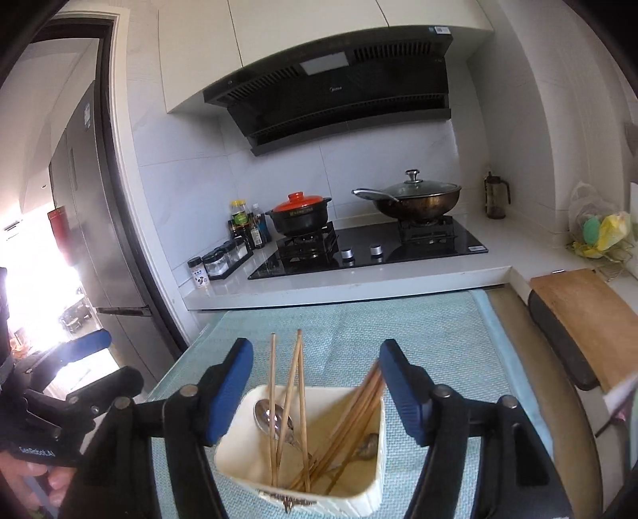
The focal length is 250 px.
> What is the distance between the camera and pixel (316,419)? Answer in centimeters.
25.5 centimeters
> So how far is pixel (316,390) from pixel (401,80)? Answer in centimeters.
99.5 centimeters
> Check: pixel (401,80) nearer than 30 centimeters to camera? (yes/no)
No
